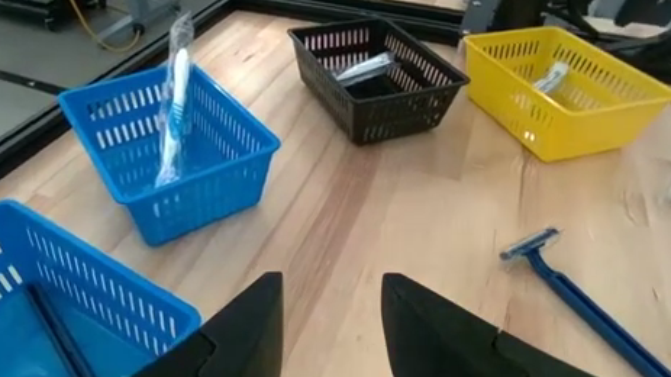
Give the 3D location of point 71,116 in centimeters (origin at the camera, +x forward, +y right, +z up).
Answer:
(31.9, -18.7, 5.1)

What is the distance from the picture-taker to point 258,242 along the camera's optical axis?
323mm

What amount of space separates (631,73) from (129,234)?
17.31 inches

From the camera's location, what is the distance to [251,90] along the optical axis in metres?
0.49

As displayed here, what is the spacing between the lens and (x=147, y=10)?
9.166 ft

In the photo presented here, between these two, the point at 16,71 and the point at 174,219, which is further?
the point at 16,71

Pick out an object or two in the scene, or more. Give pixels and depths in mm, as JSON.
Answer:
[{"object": "toothbrush", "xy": [174, 112], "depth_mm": 357}]

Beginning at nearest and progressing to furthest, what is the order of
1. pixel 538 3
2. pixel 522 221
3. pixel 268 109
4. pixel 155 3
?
pixel 522 221
pixel 268 109
pixel 538 3
pixel 155 3

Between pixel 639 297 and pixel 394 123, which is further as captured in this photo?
pixel 394 123

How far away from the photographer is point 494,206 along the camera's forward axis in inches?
14.63

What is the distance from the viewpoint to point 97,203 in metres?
0.34

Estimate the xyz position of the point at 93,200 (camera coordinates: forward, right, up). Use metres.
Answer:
(0.342, -0.185, -0.009)

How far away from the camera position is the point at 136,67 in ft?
1.60

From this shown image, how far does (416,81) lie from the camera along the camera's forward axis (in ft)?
1.55

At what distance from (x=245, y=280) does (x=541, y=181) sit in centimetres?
25.6

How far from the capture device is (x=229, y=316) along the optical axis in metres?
0.08

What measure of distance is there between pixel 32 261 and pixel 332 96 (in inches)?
10.82

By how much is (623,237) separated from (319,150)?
0.24 m
